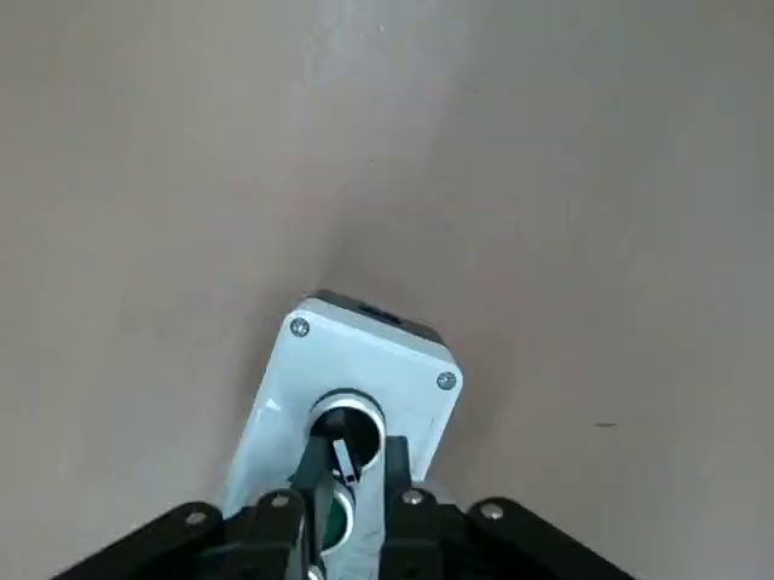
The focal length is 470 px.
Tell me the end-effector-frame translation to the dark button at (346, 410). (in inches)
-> 0.2 inches to the left, 0.5 inches up, 0.3 inches forward
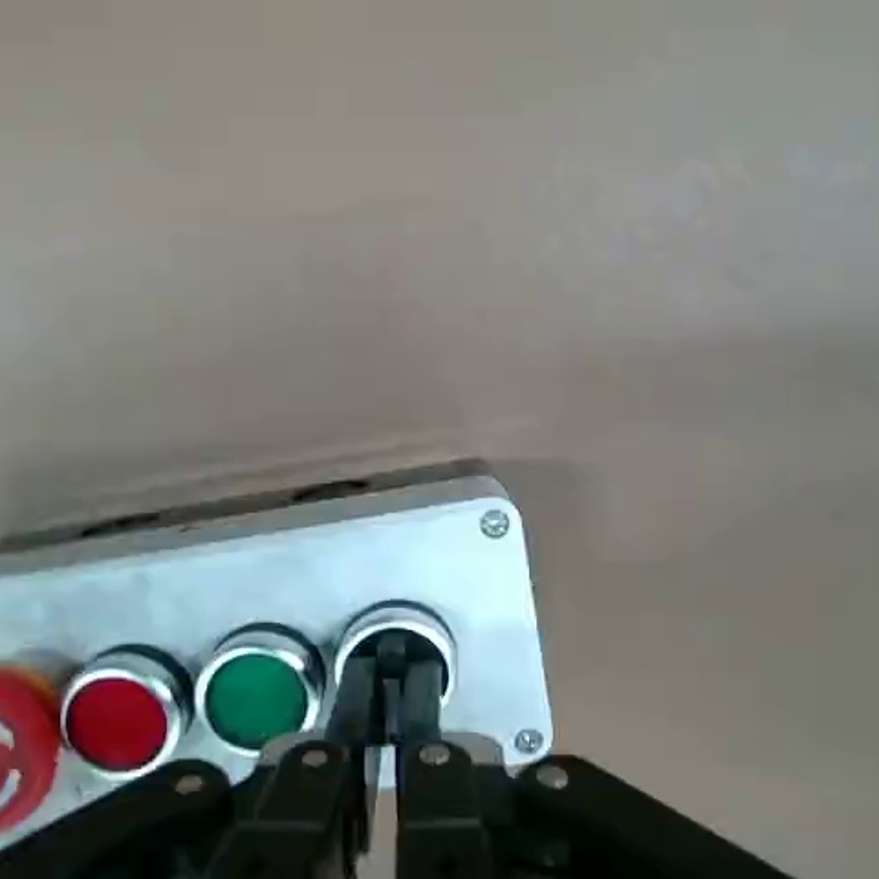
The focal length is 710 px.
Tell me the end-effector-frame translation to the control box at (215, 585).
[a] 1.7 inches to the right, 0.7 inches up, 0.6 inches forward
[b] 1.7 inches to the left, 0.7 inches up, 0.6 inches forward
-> b
